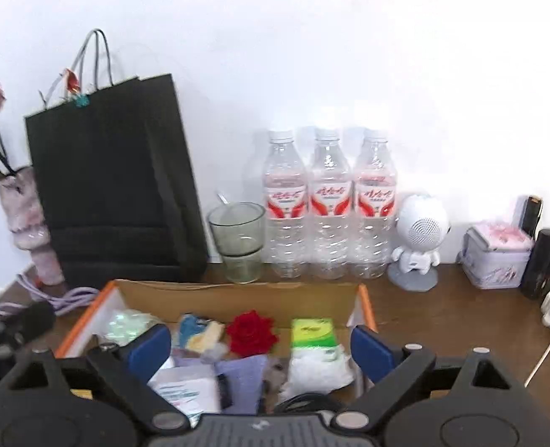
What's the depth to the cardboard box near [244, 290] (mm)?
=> Approx. 361 millimetres.
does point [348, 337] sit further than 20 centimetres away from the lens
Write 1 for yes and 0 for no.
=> 1
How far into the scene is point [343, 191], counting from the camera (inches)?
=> Approx. 16.3 inches.
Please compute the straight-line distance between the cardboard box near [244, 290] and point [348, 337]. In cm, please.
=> Approx. 13.9 centimetres.
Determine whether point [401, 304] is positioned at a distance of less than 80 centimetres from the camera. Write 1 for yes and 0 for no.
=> 1
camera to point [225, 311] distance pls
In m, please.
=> Approx. 0.374 metres.
